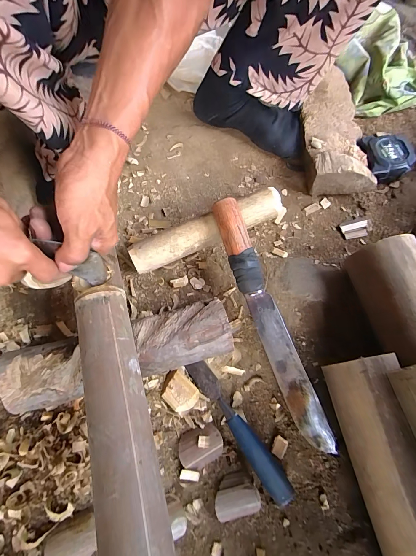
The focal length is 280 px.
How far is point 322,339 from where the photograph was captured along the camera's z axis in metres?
0.393

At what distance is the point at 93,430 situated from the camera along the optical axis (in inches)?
9.76

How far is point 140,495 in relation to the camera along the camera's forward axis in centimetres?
22.1

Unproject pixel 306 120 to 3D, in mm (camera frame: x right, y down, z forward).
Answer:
(179, -286, 506)

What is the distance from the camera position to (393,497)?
0.262 metres

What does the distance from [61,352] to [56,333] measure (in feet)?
0.238

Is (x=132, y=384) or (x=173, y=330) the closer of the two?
(x=132, y=384)

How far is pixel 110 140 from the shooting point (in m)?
0.238

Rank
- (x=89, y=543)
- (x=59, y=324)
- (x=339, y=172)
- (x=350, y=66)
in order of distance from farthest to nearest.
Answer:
(x=350, y=66) > (x=339, y=172) > (x=59, y=324) > (x=89, y=543)

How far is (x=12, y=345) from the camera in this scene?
385mm

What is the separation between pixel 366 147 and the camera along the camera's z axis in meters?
0.485

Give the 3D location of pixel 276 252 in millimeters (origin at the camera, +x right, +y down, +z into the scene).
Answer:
(108, -41, 441)

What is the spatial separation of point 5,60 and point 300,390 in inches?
16.63

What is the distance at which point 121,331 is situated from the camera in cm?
30.1

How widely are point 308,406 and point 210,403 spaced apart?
0.124m

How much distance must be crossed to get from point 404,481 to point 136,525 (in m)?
0.243

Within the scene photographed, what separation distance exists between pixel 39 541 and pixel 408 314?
474 millimetres

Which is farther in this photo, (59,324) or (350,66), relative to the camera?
(350,66)

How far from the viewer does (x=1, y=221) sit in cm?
21.3

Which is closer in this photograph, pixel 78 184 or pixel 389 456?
pixel 78 184

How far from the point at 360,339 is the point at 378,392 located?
11.0cm

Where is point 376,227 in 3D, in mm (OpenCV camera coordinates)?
(279, -84, 463)

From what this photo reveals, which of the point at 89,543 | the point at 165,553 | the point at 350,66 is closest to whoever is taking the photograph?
the point at 165,553
